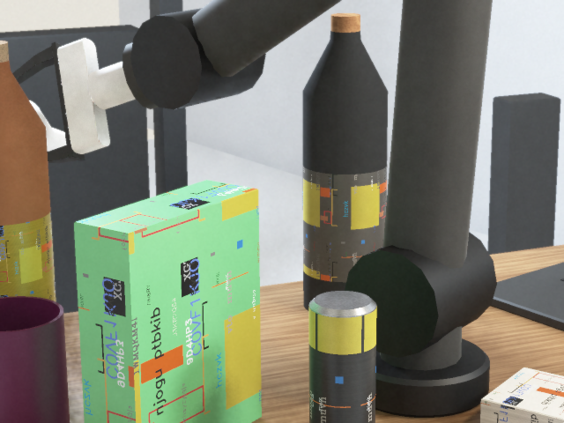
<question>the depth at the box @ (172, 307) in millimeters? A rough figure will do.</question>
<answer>Approximately 1020 mm.</answer>
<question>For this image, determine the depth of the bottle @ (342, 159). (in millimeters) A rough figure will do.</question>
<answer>Its depth is about 1335 mm.</answer>
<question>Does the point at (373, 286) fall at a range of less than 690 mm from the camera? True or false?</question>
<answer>False</answer>
